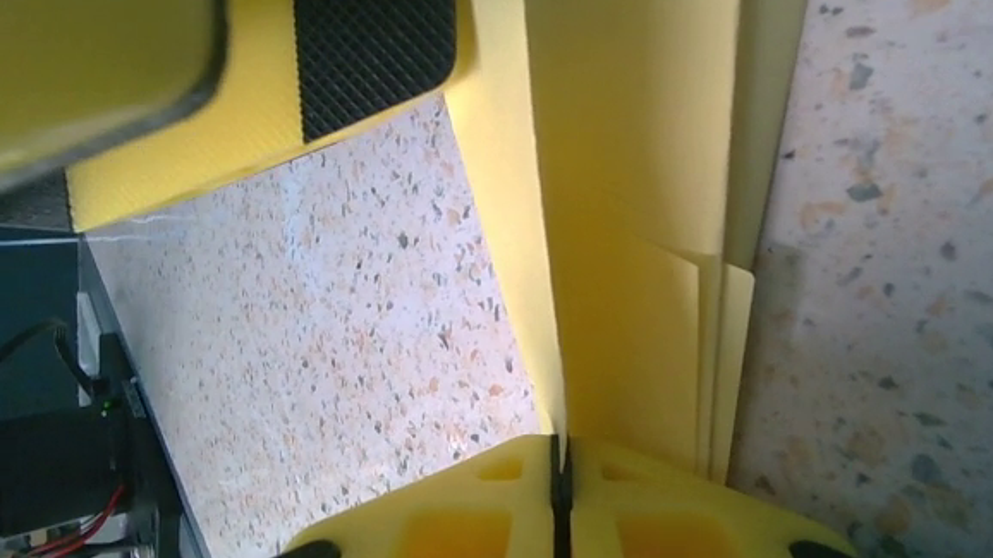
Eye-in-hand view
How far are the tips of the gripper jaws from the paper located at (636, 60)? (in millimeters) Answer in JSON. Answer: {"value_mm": 56}
